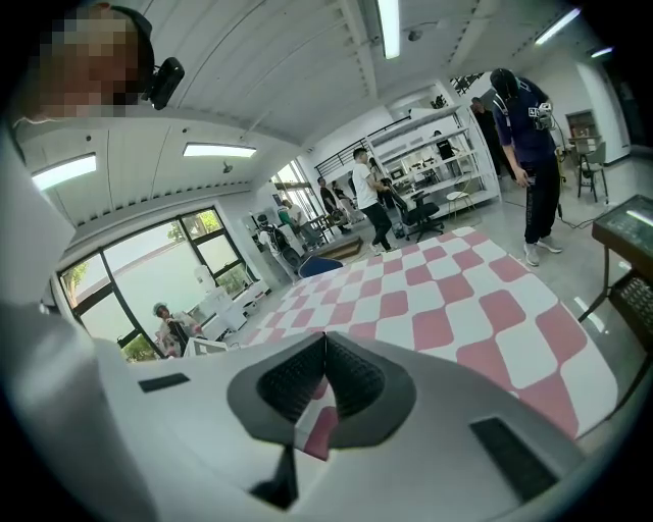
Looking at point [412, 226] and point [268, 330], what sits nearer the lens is point [268, 330].
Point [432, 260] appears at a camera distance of 1.3 ft.
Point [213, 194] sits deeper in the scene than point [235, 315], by 1.3 ft.
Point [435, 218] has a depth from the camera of 7.8 ft.
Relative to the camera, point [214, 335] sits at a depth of 7.6 ft.
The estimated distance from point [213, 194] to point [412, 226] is 14.0 ft.
